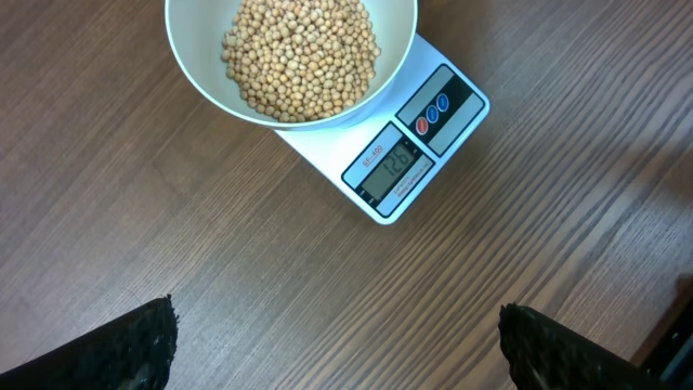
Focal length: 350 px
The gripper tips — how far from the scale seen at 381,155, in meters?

0.223 m

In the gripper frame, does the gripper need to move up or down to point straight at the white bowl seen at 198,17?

up

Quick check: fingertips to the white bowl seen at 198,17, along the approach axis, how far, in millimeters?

212 mm

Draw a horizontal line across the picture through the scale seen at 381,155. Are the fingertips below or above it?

below

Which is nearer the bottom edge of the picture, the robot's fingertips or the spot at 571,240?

the robot's fingertips

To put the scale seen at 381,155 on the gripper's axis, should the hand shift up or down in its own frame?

down

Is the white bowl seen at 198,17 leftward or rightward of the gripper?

left

